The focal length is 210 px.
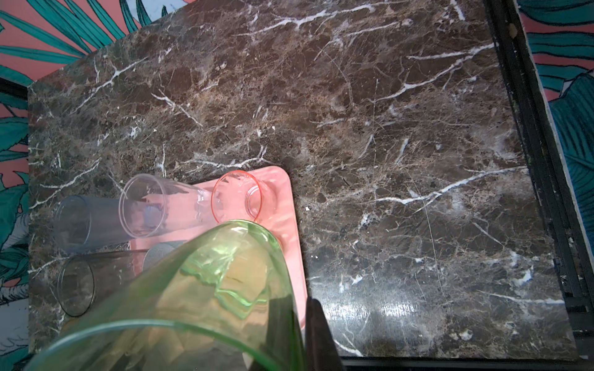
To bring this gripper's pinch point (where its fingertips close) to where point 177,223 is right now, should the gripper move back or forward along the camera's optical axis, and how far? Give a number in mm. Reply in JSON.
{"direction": "forward", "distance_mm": 213}

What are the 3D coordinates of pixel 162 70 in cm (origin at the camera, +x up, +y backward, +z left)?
(26.5, -48.3, 30.6)

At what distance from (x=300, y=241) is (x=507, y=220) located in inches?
11.86

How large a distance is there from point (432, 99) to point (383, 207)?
17.7cm

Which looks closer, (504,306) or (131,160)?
(504,306)

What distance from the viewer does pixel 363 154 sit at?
1.147ft

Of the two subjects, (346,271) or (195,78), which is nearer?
(346,271)

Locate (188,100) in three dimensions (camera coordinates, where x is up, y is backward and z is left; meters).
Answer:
(0.188, -0.457, 0.232)

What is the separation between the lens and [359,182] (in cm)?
34.8

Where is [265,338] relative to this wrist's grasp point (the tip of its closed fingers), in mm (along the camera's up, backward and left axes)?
(-52, -62, 20)

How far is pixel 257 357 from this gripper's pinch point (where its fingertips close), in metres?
0.08

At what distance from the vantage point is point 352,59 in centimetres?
36.6

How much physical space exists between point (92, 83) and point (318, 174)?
0.64 meters

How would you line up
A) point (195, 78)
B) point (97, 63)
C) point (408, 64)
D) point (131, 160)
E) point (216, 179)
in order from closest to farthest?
point (408, 64) → point (216, 179) → point (195, 78) → point (131, 160) → point (97, 63)

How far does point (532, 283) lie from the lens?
27.9cm

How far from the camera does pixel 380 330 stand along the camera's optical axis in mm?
324

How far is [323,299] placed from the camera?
1.148 ft

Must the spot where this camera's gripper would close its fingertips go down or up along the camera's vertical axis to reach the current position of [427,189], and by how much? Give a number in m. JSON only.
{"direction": "up", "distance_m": 0.055}

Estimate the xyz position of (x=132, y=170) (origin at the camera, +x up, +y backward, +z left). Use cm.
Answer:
(4.8, -48.7, 37.8)

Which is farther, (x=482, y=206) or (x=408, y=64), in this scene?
(x=408, y=64)

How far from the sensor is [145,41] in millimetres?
503

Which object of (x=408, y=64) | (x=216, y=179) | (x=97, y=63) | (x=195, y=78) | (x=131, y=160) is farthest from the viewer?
(x=97, y=63)

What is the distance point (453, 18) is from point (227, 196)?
46.9 centimetres

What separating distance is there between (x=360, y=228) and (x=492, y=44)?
32.3 cm

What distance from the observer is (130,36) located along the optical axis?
51.7cm

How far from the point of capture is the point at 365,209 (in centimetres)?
34.3

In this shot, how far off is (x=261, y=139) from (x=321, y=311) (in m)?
0.36
